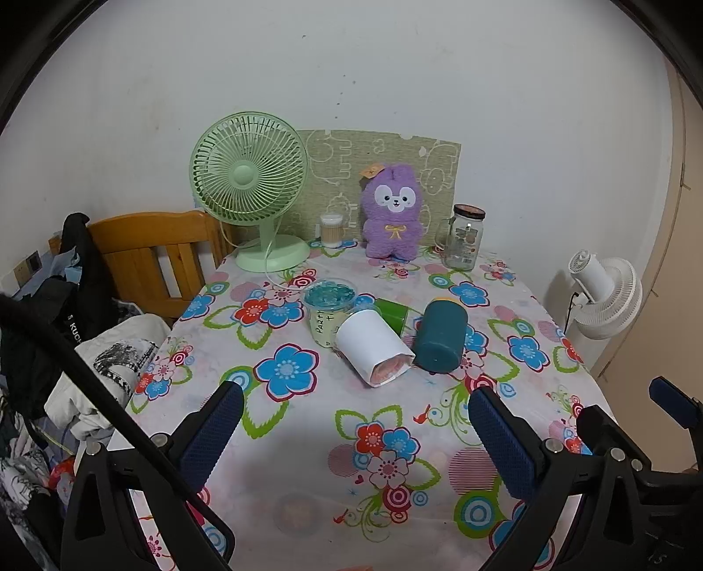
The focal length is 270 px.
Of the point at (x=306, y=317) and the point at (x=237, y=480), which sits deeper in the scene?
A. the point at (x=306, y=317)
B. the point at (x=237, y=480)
A

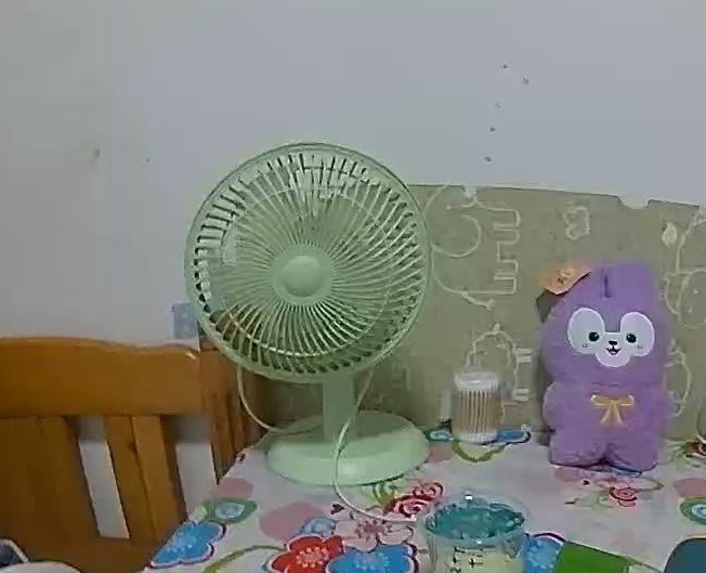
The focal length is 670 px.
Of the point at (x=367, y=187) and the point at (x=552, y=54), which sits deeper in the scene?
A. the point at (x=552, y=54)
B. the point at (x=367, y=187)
A

